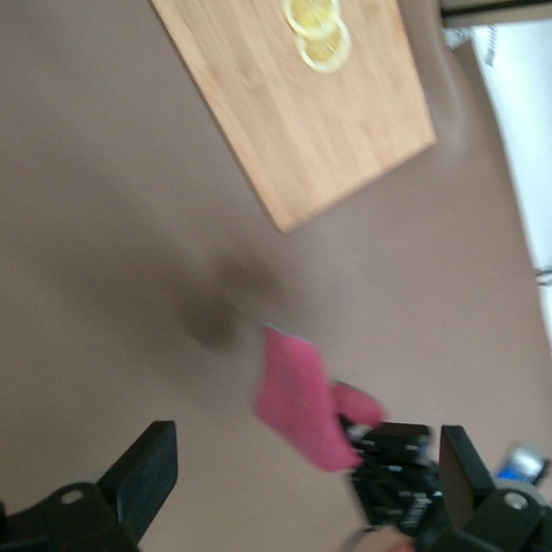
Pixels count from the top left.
[request] How far in the gripper's pointing direction does the cloth located at column 297, row 396 lie beyond the fingertips? Use cm. Just the number.
[reply] 24.3
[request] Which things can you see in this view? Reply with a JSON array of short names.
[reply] ["wooden board", "lemon slices", "pink fabric item", "black mechanical device", "black gripper jaws", "brown surface", "silver and blue cylindrical object"]
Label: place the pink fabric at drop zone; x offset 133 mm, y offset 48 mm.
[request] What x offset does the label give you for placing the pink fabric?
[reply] 133 mm
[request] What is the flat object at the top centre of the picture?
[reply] It is a light wooden board with yellow lemon slices on it.
[request] Do I correct left or right to get aligned with the cloth located at column 297, row 396?
[reply] left
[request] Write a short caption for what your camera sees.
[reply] Pink fabric held by a black device near a wooden board
